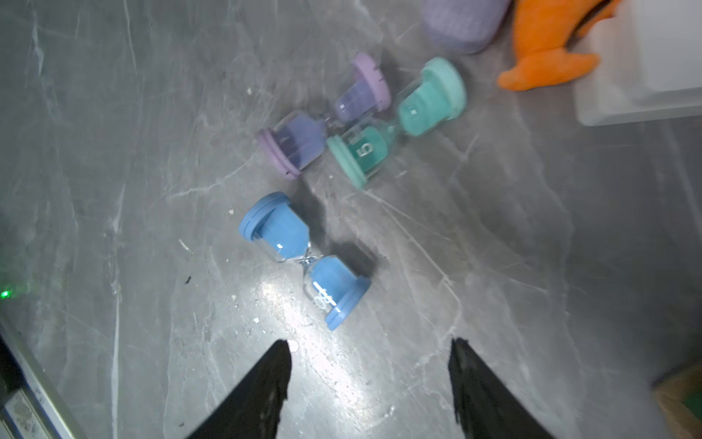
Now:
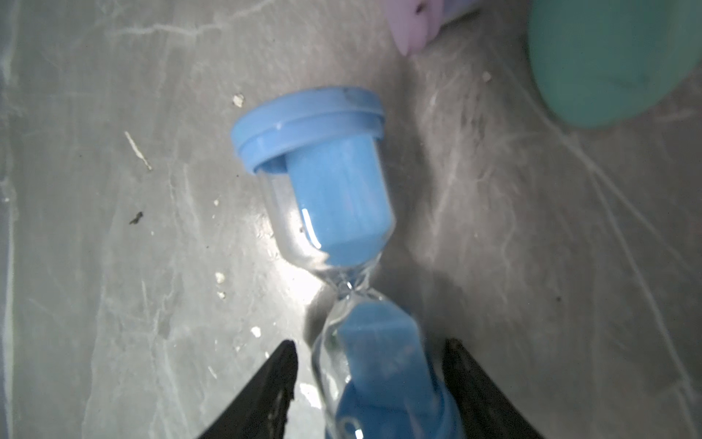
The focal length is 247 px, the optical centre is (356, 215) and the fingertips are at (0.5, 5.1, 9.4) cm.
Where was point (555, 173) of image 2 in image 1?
[366, 206]
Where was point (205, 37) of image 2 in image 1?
[213, 189]
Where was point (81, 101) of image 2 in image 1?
[155, 231]
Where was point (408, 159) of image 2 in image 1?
[309, 216]
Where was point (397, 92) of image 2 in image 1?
[299, 190]
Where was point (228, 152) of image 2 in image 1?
[230, 234]
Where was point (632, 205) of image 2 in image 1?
[399, 210]
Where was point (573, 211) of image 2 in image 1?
[378, 219]
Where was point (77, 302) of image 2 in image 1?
[157, 338]
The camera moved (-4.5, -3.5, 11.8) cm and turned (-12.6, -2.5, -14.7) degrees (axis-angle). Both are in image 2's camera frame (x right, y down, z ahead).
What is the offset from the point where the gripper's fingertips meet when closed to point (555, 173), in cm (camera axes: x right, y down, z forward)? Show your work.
In image 1: (366, 206)
Lens distortion: small
Corrected for the turn = (366, 206) rotated by (12.6, 2.5, 14.7) degrees = (386, 155)
Parallax in x = 386 − 555 = -169 px
Pixels from centre = 386 − 356 = 30 px
Depth = (focal length × move right − pixels from centre × move ahead) / parallax = (247 × (-4.5) − 30 × 11.8) / (-169) = (-1111.5 − 354) / (-169) = -1465.5 / (-169) = 8.7 cm
Right of the camera = (x − centre x) × depth / focal length = (555 − 356) × 8.7 / 247 = 7.0 cm
Down from the camera = (y − centre y) × depth / focal length = (173 − 215) × 8.7 / 247 = -1.5 cm
Offset = (right, down, depth) − fingertips = (7.0, -1.5, 8.7) − (0.5, 5.1, 9.4) = (6.5, -6.6, -0.7) cm
Between the fingers? no
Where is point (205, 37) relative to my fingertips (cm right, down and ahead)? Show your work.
In image 1: (213, 189)
Lens distortion: small, but non-square pixels can throw off triangulation
Estimated depth ≈ 9.8 cm
Right of the camera ≈ -6.1 cm
Down from the camera ≈ -6.6 cm
Offset = (right, down, depth) − fingertips = (-6.1, -6.6, 9.8) − (0.5, 5.1, 9.4) = (-6.6, -11.7, 0.4) cm
Between the fingers? no
